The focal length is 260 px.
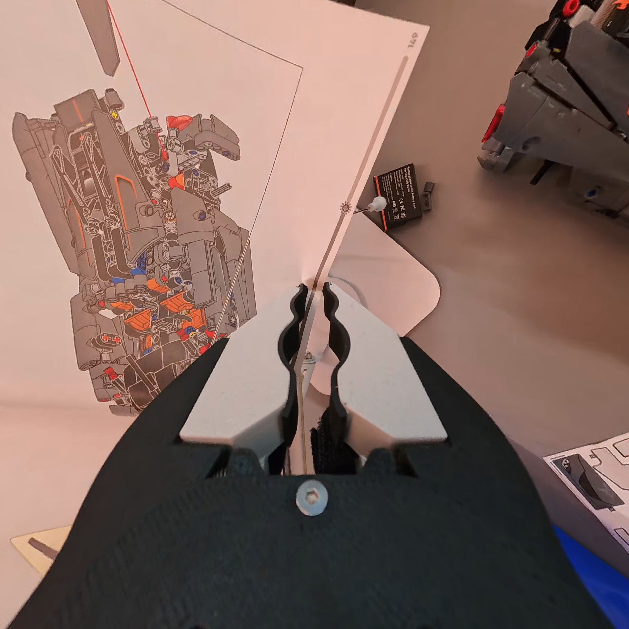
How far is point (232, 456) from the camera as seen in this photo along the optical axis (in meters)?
0.059

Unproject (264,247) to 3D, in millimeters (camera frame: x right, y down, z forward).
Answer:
(-27, -36, 141)

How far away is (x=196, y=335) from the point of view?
14.0 centimetres

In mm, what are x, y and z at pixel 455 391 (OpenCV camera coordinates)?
(40, 22, 75)

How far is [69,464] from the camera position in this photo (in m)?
0.145

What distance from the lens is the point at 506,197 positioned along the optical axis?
23.2cm

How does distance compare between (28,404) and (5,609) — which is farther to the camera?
(5,609)

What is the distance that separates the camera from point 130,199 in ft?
0.419

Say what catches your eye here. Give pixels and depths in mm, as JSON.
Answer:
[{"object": "black battery pack", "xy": [398, 197], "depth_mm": 266}, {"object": "dark grey lego model", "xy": [561, 102], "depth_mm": 138}, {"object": "instruction booklet page", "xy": [211, 102], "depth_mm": 125}]

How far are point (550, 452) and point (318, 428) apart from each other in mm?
275

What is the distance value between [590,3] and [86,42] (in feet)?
0.752

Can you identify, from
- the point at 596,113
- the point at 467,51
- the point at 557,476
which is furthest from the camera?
the point at 557,476

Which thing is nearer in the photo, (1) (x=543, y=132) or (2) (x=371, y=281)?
(1) (x=543, y=132)

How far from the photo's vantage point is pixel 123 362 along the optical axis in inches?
5.22

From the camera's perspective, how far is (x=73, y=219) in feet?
0.408

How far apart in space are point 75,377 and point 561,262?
35.1cm

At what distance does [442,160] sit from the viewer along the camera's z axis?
0.249 metres

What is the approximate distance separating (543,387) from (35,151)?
397 mm
